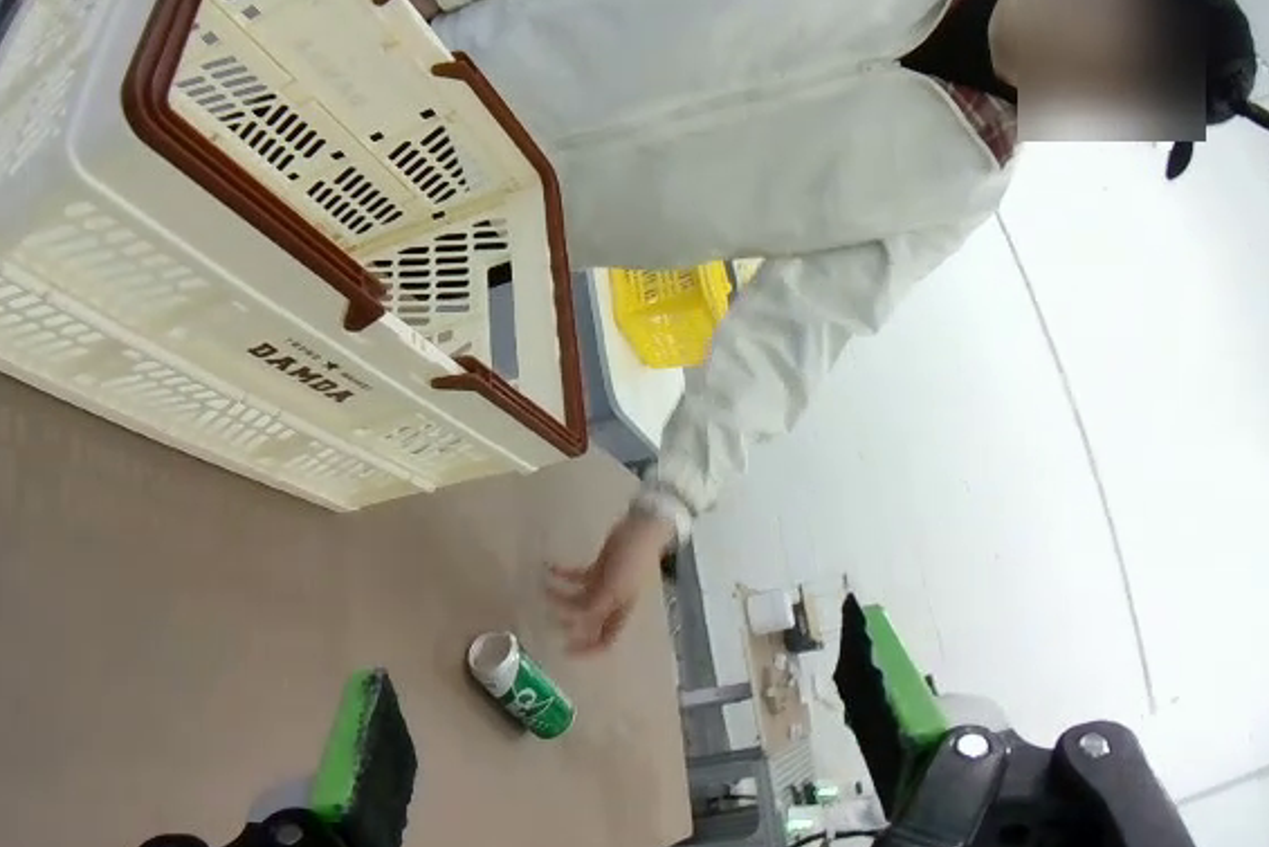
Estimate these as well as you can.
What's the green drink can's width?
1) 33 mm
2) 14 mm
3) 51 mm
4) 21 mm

3)

